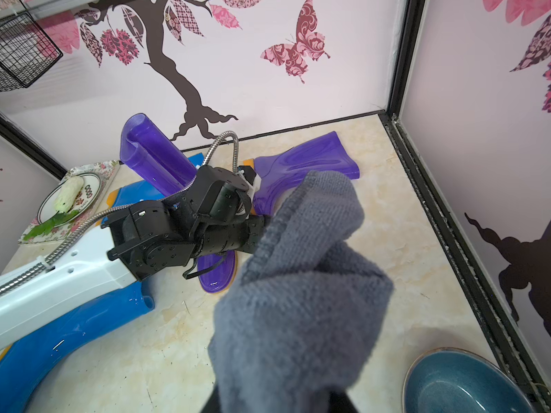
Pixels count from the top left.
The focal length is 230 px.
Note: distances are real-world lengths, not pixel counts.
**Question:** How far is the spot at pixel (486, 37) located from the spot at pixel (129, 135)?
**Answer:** 61.1 cm

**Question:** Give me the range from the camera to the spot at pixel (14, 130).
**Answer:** 76.7 cm

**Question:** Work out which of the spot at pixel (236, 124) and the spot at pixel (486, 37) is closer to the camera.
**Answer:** the spot at pixel (486, 37)

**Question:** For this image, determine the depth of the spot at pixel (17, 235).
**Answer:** 75.6 cm

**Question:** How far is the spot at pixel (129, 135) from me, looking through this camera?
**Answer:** 40.2 cm

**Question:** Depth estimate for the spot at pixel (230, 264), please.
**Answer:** 49.7 cm

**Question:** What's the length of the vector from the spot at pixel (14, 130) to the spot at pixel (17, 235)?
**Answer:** 32.2 cm

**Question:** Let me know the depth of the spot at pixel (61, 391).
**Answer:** 45.1 cm

